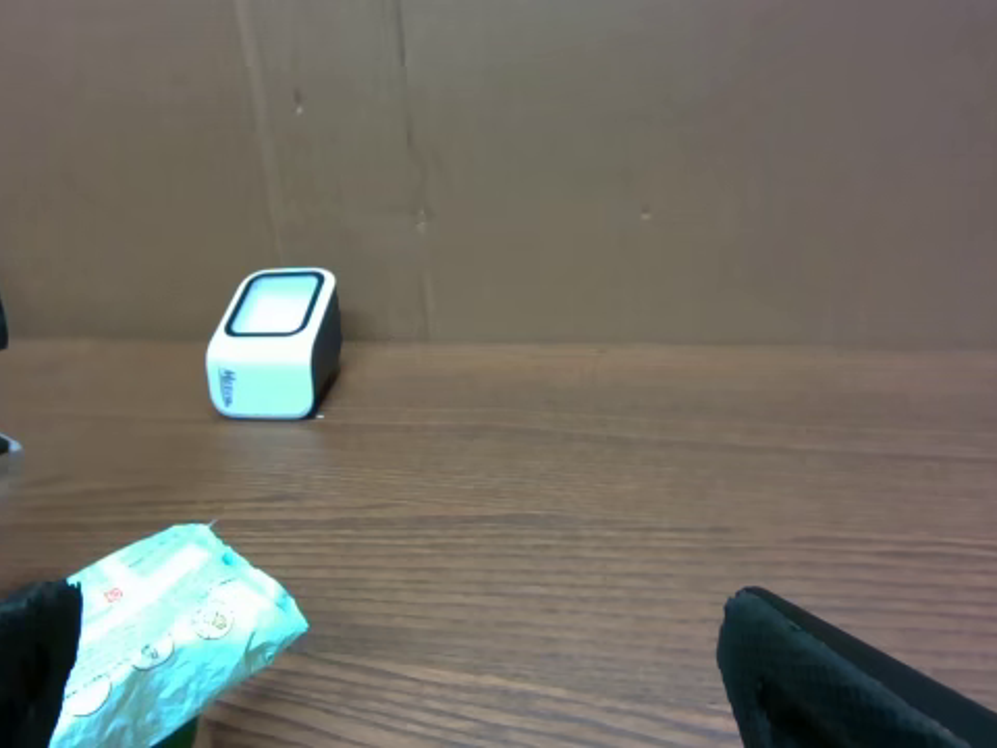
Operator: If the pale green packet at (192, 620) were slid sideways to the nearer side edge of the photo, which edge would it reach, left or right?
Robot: left
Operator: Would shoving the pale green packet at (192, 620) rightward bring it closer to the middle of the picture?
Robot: yes
